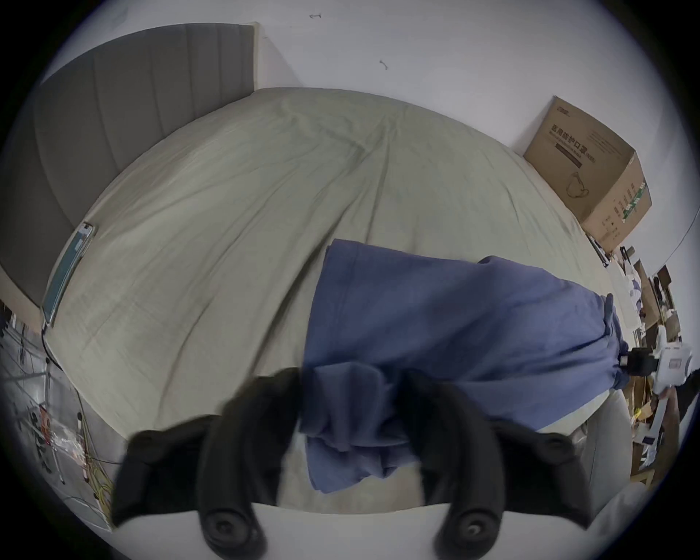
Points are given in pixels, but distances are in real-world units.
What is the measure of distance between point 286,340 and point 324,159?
240mm

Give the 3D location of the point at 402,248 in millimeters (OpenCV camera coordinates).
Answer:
(48, -30, 185)

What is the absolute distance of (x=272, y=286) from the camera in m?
0.143

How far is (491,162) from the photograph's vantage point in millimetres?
428

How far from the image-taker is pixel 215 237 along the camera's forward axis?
159mm

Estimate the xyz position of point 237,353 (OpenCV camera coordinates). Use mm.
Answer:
(-72, 46, 114)

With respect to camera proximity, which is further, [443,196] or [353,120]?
[353,120]

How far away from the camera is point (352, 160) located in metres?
0.262

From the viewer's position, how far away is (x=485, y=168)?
0.376 metres

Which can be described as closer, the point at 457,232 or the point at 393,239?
the point at 393,239

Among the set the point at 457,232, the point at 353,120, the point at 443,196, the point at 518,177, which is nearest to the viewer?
the point at 457,232

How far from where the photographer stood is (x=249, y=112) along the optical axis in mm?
373

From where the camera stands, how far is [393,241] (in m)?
0.188

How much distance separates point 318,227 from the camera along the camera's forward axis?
181mm

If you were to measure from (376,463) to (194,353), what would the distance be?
0.450 feet

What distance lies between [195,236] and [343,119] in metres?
0.408

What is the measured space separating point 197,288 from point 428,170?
34.1 centimetres

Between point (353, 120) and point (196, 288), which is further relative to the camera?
point (353, 120)

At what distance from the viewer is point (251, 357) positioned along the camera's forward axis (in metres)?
0.115

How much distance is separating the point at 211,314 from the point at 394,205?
20.6 cm

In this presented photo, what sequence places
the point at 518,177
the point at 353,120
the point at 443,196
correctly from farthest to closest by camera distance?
1. the point at 518,177
2. the point at 353,120
3. the point at 443,196

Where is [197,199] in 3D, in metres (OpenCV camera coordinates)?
(-0.173, -0.092, 0.182)

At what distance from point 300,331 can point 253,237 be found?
3.70 inches
